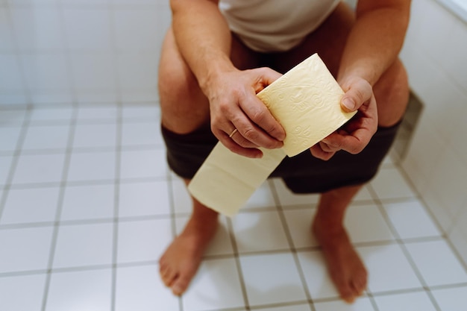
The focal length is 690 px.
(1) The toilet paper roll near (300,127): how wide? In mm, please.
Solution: about 103 millimetres
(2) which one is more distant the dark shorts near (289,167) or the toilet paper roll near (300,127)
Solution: the dark shorts
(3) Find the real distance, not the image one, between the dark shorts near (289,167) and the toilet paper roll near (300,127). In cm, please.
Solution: about 24.9 centimetres
